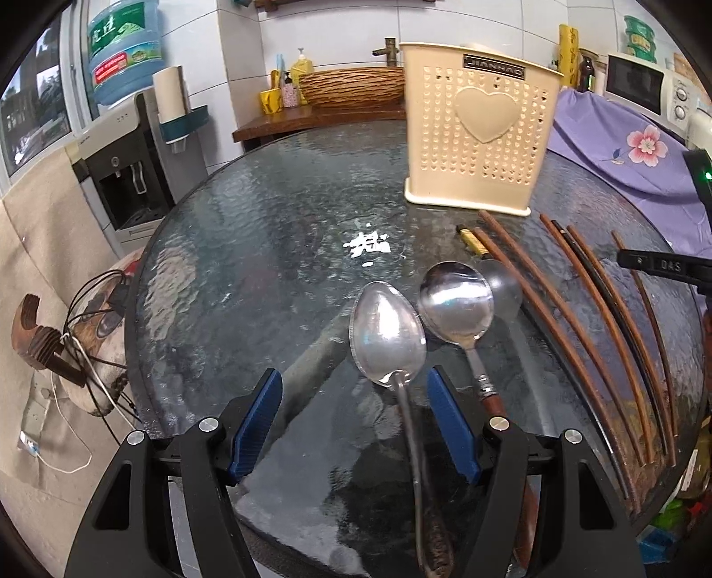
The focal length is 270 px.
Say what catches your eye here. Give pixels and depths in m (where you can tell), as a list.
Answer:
- cream perforated utensil holder (481, 134): 0.181 m
- silver spoon (387, 334): 0.125 m
- water dispenser (125, 156)
- brown-handled spoon (459, 307): 0.140 m
- round glass table (245, 249)

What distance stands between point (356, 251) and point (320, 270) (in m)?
0.032

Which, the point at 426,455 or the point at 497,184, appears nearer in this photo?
the point at 426,455

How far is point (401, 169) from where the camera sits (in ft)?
1.035

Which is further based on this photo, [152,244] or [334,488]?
[152,244]

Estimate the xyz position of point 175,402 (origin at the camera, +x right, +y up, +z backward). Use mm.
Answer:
(-107, -61, -128)

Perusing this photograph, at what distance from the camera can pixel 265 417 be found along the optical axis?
8.9cm

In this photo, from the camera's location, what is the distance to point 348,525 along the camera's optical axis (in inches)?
3.42

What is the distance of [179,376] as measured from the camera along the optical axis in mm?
140

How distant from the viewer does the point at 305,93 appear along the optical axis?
705 millimetres

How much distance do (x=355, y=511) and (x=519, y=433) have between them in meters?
0.077

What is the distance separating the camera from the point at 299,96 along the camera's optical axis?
855mm

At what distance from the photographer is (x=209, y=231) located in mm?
250

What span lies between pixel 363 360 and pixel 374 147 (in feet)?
1.236

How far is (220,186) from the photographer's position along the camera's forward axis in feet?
1.114

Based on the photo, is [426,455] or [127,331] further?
[127,331]

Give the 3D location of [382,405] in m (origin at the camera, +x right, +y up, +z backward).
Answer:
(0.013, -0.052, -0.126)

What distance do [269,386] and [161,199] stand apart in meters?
0.839
